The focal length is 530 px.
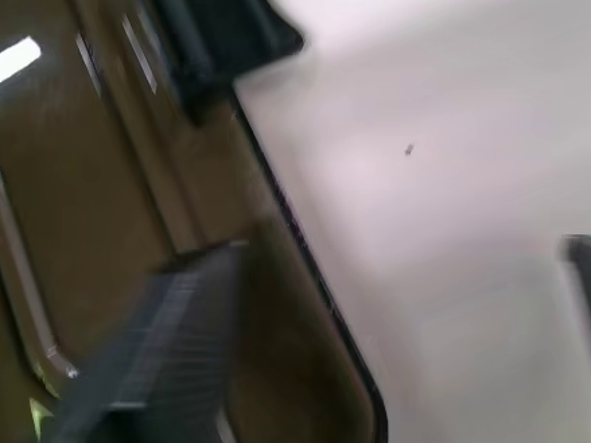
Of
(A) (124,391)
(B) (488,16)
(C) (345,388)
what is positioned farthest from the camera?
(B) (488,16)

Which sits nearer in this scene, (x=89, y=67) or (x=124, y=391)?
(x=124, y=391)

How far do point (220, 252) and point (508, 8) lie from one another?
0.089m

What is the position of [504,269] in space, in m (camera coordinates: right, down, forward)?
(0.042, 0.010, 0.104)

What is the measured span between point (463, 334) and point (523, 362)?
1.2 cm

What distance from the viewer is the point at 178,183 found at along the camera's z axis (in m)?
0.110

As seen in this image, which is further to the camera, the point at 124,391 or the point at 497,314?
the point at 497,314

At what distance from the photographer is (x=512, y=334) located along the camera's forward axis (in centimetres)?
9.8

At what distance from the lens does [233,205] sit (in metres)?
0.109

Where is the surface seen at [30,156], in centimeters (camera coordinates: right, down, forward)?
(-5.5, -1.3, 11.4)

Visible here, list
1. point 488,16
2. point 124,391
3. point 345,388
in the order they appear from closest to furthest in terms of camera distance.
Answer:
point 124,391, point 345,388, point 488,16

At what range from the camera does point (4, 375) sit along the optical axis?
0.102m

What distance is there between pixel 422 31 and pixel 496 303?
0.065 m

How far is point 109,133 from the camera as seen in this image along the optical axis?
114 mm

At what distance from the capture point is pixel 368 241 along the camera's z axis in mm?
108

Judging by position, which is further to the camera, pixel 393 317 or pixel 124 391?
pixel 393 317

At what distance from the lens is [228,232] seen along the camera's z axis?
0.351 ft

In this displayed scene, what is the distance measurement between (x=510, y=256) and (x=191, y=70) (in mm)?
75

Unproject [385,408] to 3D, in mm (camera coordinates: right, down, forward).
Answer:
(16, 34, 95)

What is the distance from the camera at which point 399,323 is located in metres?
0.101

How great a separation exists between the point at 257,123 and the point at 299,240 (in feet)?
0.091

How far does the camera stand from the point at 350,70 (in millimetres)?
120

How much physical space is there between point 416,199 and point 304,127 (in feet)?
0.094
